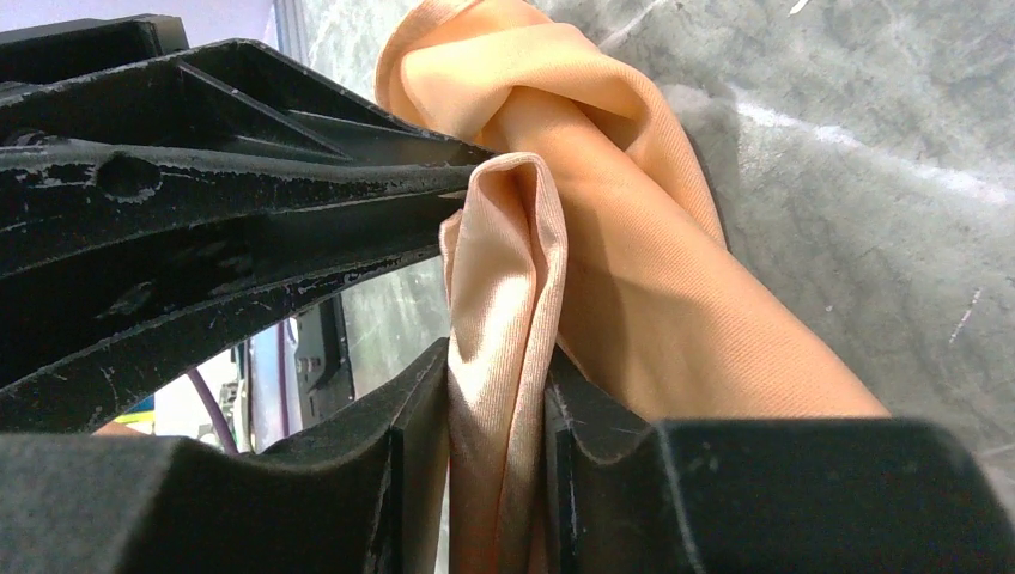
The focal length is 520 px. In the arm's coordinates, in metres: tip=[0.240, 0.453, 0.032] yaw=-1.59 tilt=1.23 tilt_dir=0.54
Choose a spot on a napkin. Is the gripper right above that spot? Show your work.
Napkin: at (508, 300)
Spot straight below the gripper: (496, 349)
Offset right in the picture ≈ 0.036 m
Offset up in the picture ≈ 0.014 m
Picture right, in the arm's axes = (cos(yaw), sin(yaw)) = (cos(-1.59), sin(-1.59)) = (-0.019, -1.000)
Picture up, in the arm's axes = (-sin(yaw), cos(yaw)) = (1.000, -0.019)
Move = offset right * picture right + offset up * picture up = 0.036 * (-0.019, -1.000) + 0.014 * (1.000, -0.019) = (0.013, -0.036) m
Target = tip + move = (0.240, 0.453) + (0.013, -0.036) = (0.253, 0.417) m
Length of the move = sqrt(0.013^2 + (-0.036)^2) = 0.038 m
Lined up (within 0.02 m)? 0.038 >= 0.02, so no
